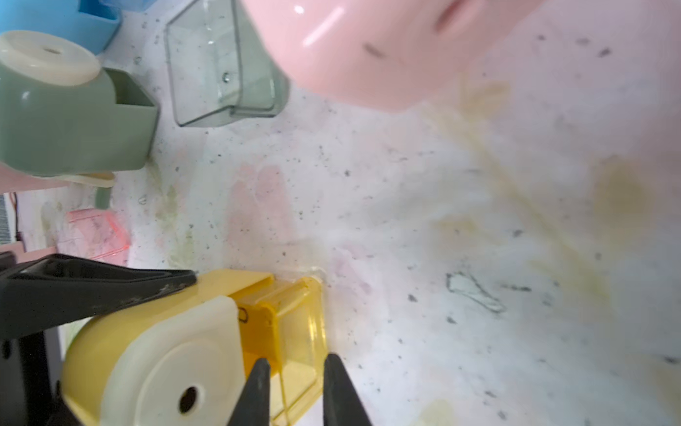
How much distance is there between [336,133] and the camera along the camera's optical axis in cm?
14.0

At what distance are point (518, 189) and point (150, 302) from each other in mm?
151

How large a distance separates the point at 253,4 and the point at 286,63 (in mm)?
13

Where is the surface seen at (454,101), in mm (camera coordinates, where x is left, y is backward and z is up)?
(-37, -115, 35)

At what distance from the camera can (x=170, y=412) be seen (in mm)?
108

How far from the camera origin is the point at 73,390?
4.65 inches

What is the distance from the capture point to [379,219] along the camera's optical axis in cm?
13.6

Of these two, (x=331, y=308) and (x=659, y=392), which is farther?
(x=331, y=308)

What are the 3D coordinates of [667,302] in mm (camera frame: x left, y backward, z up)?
(-81, -98, -20)

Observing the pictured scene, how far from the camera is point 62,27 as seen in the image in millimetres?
199

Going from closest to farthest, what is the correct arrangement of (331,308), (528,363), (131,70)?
1. (528,363)
2. (331,308)
3. (131,70)

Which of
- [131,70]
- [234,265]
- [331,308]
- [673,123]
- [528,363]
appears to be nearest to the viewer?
[673,123]

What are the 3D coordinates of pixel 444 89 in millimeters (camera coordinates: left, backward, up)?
(-35, -116, 40)

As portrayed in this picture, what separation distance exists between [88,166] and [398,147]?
7.65 inches

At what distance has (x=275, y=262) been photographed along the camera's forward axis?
0.17 meters

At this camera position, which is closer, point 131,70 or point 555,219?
point 555,219

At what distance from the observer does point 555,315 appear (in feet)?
0.36

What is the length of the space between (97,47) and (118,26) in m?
0.03

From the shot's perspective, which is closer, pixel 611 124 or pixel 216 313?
pixel 611 124

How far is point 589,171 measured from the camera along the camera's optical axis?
0.331 feet

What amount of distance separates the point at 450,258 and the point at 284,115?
92 mm

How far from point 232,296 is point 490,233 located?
0.342 feet

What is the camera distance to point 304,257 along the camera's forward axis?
0.522 feet
